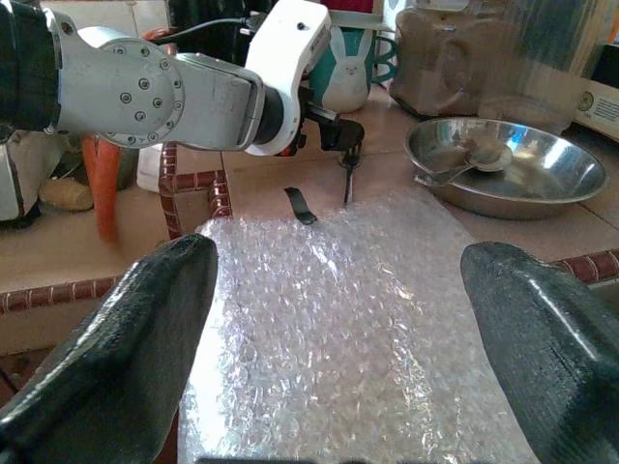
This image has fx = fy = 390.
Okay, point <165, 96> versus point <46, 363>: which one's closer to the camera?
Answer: Point <46, 363>
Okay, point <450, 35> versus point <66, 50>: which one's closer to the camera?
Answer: Point <66, 50>
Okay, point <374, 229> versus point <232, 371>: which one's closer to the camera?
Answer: Point <232, 371>
